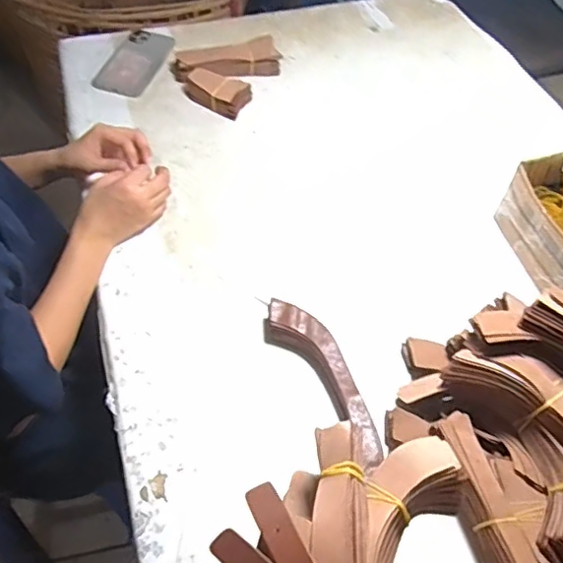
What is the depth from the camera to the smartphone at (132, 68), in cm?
96.1
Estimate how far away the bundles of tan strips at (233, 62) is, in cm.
94.3
